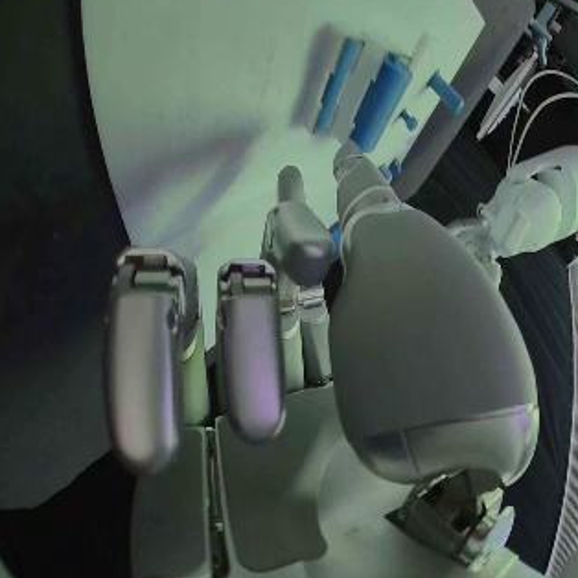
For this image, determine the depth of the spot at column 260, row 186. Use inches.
6.7 in.
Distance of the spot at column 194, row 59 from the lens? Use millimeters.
77 mm.
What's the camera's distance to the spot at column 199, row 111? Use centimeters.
9.6 cm.
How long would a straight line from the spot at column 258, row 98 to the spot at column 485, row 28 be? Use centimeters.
34.6 cm.
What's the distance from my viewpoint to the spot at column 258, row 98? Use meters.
0.110 m.
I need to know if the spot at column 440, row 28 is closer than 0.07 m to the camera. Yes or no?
No.
